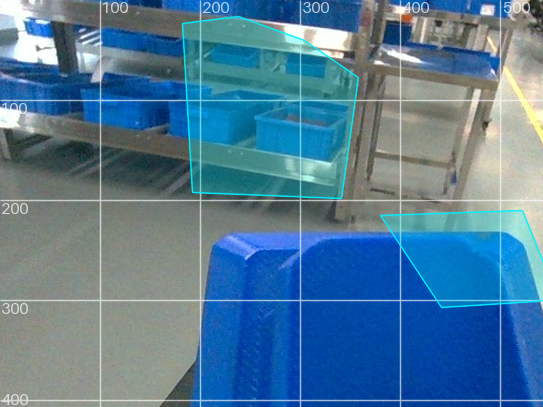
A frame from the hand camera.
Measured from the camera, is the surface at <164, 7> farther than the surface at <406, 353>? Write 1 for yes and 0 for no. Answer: 1
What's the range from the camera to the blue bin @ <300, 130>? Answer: 2108 millimetres
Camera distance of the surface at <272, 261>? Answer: 67 millimetres
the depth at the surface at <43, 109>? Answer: 2479 millimetres
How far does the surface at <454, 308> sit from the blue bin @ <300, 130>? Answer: 2077 millimetres
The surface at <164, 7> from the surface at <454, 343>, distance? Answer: 2277 millimetres
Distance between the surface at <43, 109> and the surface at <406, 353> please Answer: 2714 millimetres
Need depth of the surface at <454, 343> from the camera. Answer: 59 millimetres
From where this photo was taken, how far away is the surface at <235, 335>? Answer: 65 millimetres
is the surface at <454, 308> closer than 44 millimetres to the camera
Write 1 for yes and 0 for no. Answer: 0
